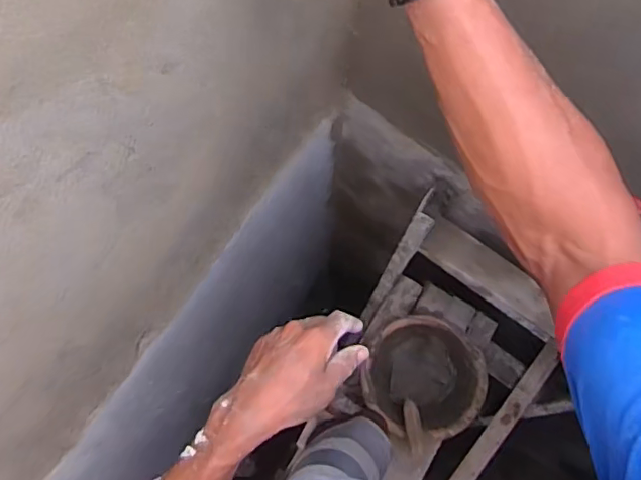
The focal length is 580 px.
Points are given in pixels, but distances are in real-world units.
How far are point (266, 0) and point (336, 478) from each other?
0.561m

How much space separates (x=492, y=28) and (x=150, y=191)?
1.171 feet

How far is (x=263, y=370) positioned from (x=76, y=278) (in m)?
0.201

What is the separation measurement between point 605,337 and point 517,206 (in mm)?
99

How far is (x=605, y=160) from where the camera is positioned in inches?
13.84

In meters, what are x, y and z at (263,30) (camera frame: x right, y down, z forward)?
(-0.056, -0.206, 0.567)

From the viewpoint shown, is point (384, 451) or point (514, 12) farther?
point (384, 451)

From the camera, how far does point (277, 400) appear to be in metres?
0.472

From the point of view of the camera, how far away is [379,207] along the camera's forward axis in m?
1.486

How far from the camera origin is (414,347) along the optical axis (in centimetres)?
137.3

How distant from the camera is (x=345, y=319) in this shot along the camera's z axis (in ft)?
1.718

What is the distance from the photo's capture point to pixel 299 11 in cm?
60.6

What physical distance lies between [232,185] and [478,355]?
0.721 meters

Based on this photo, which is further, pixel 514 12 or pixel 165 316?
pixel 165 316

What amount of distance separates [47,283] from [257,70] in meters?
0.302

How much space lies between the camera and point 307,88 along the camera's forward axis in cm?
81.1

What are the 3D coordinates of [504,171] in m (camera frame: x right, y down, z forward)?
(0.118, -0.044, 0.370)

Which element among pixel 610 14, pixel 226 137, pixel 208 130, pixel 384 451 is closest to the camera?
pixel 610 14

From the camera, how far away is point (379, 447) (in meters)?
0.867

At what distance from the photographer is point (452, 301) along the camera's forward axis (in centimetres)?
141.1

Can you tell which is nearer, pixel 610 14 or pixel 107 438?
pixel 610 14

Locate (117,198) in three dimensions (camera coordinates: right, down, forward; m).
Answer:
(-0.181, -0.037, 0.514)

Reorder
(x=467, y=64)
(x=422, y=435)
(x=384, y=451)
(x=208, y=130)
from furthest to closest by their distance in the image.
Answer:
(x=422, y=435)
(x=384, y=451)
(x=208, y=130)
(x=467, y=64)
